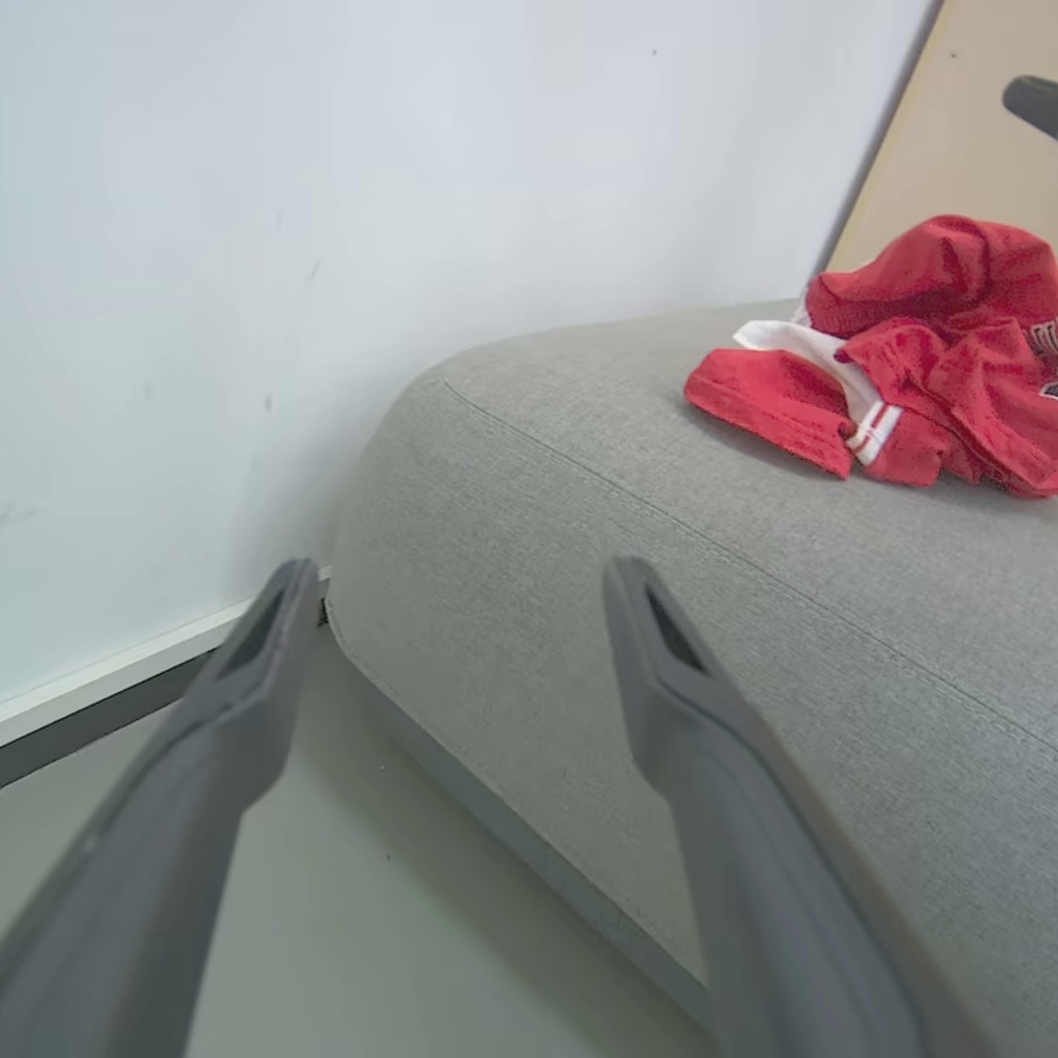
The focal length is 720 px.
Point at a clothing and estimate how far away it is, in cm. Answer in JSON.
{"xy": [939, 369], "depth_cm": 36.8}
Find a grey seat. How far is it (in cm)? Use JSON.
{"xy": [1004, 656], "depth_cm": 30.6}
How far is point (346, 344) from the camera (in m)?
0.529
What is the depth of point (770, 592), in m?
0.338
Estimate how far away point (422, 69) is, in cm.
45.5
